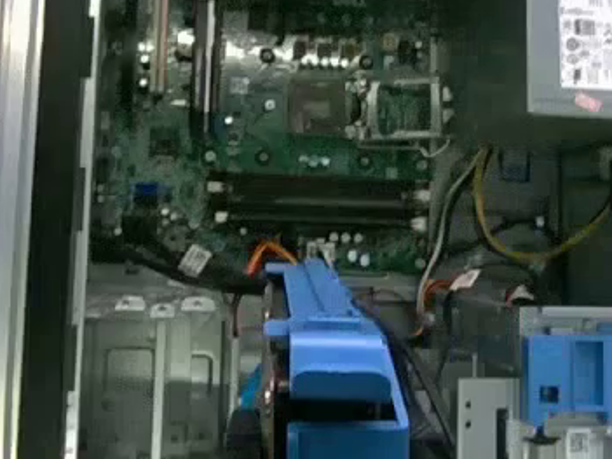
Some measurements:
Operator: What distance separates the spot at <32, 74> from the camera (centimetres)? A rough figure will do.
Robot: Maybe 51 cm.
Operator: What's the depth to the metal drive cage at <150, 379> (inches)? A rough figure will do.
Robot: It's roughly 20 in from the lens.
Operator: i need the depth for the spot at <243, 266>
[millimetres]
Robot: I'd say 500 mm.
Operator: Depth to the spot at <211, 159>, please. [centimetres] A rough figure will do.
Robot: Around 50 cm.
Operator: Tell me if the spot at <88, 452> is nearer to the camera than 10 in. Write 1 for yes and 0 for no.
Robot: 0
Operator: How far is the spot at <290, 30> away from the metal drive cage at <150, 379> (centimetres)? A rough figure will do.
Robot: approx 28 cm
